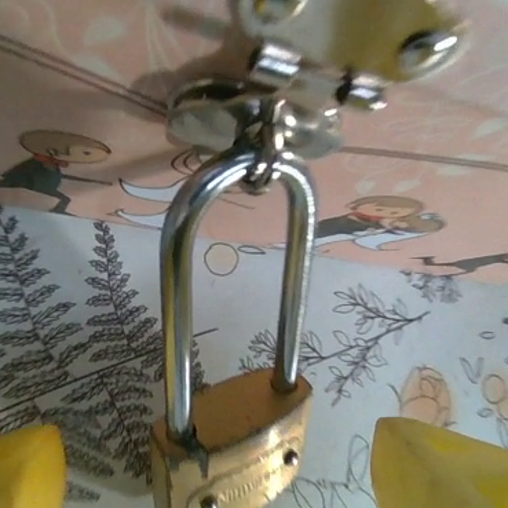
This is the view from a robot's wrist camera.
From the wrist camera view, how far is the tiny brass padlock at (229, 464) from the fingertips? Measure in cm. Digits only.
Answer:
0.8
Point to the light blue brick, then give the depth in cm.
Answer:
Not found
